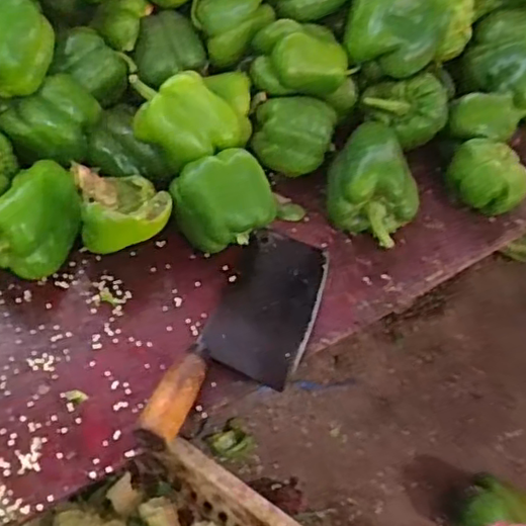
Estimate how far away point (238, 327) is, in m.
0.577
